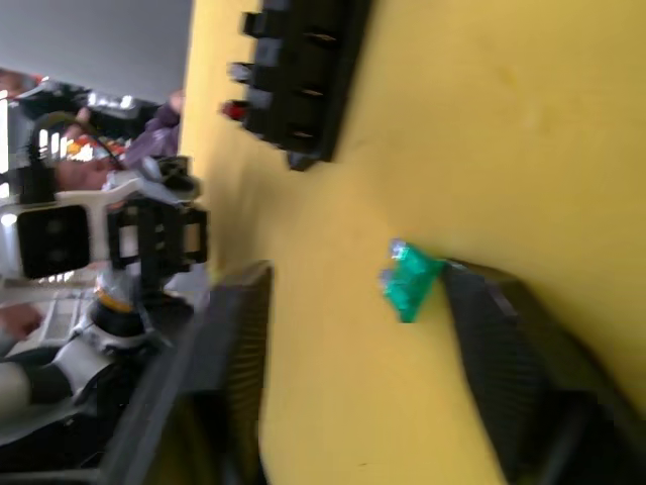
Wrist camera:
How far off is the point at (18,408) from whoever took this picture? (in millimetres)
325 mm.
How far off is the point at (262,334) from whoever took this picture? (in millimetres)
91 mm.
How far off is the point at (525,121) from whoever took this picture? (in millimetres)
75 mm.
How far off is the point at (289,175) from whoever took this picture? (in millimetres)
183 mm.
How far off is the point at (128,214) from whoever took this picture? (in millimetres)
236 mm.
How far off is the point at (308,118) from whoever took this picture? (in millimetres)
143 mm.
